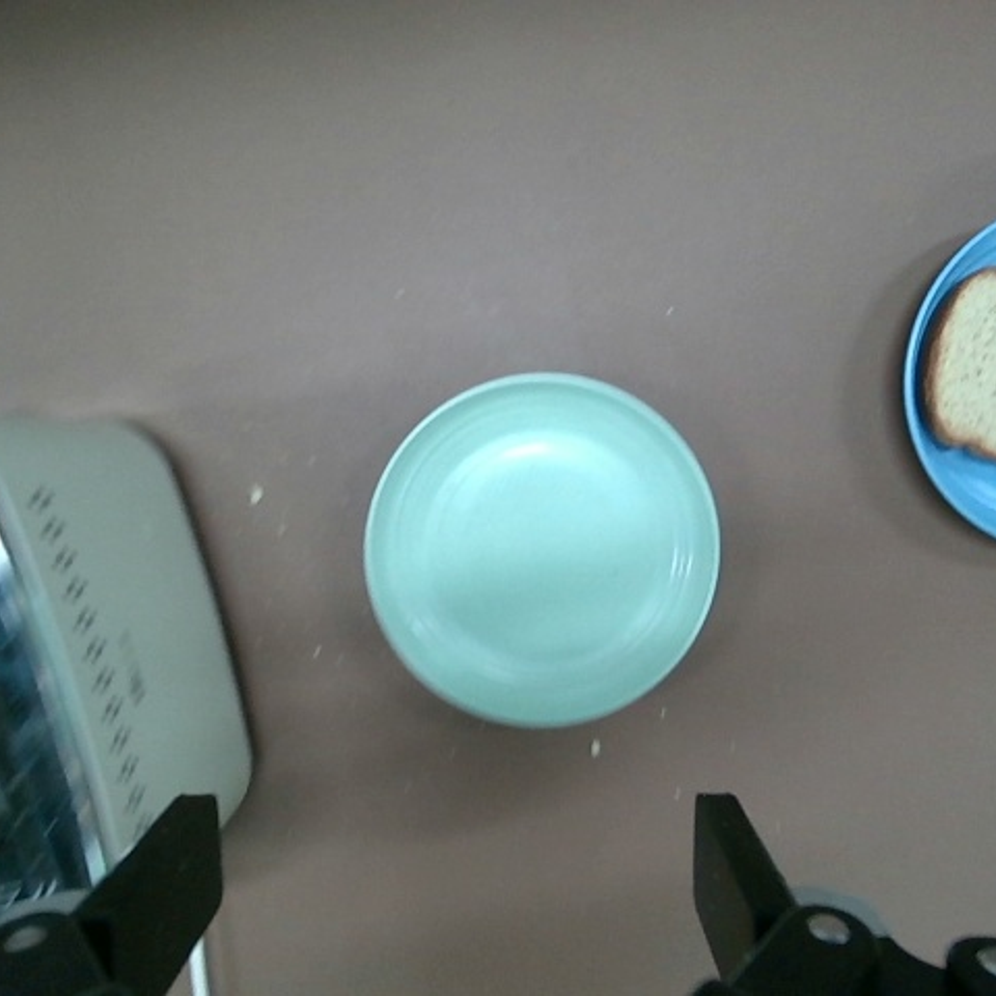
If a printed copy of the photo were rotated by 180 degrees twice, where would the toaster be, right or left?
(A) left
(B) right

A

Moving sideways, through which edge could the toaster leave the frame only after the longer trip: right or left?
(A) right
(B) left

A

